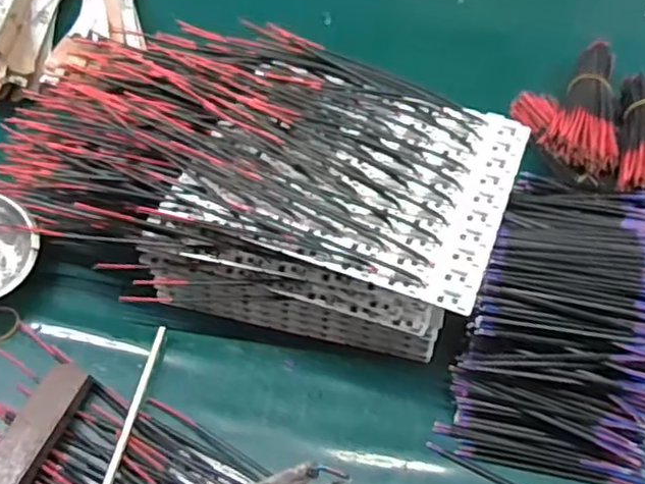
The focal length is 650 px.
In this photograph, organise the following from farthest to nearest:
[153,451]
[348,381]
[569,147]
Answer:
[569,147] → [348,381] → [153,451]

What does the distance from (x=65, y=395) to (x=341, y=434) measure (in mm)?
219

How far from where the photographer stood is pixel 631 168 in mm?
602

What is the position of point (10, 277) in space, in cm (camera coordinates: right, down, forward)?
(-28.2, 3.3, 57.1)

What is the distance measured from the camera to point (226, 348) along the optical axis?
0.551 m

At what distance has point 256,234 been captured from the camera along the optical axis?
48.4 centimetres

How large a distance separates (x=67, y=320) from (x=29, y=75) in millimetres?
318

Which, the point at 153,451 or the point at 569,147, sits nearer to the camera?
the point at 153,451

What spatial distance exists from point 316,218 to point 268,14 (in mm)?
524

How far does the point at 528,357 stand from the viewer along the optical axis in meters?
0.509

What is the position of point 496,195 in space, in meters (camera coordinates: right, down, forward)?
(0.132, -0.035, 0.516)

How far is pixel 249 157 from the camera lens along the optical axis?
529 millimetres

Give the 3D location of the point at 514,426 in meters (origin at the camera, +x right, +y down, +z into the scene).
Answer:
(0.148, 0.145, 0.514)

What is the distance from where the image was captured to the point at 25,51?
2.375ft

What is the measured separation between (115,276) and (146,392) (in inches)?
4.69

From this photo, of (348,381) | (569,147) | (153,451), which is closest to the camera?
(153,451)

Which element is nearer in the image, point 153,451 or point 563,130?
point 153,451

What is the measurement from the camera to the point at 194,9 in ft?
2.946

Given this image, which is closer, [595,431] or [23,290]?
[595,431]

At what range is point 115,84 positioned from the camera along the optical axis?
2.006 feet

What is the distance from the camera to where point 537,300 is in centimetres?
51.1

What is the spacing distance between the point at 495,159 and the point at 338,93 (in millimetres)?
144

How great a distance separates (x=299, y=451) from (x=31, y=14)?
607 mm
